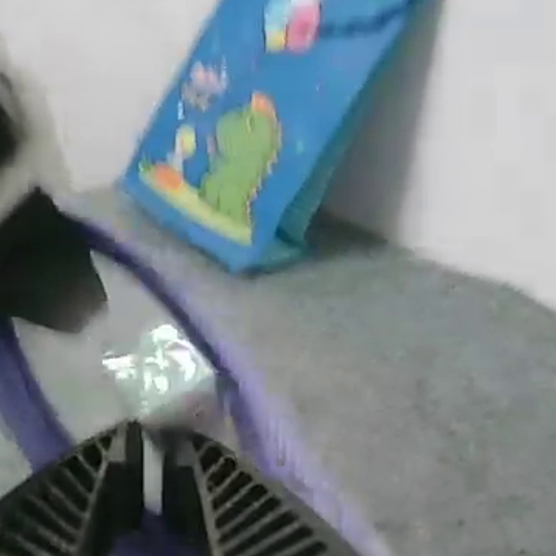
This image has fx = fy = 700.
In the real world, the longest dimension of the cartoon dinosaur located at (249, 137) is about 98 mm.
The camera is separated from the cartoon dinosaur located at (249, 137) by 543 mm.
